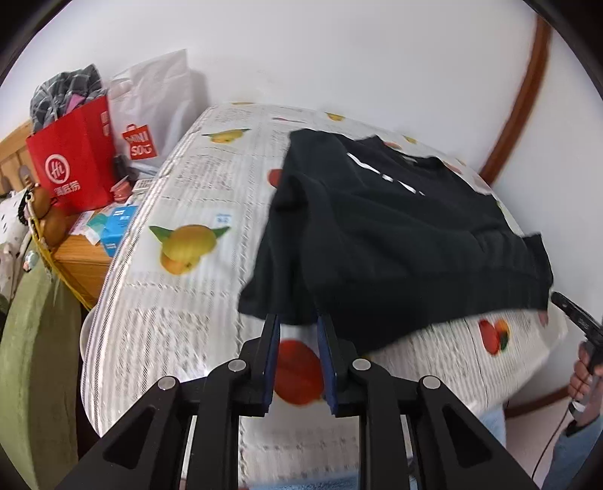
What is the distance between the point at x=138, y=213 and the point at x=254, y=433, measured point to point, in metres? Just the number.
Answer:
0.244
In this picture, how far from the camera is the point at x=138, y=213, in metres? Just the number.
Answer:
0.216
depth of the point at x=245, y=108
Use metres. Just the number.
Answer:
0.445
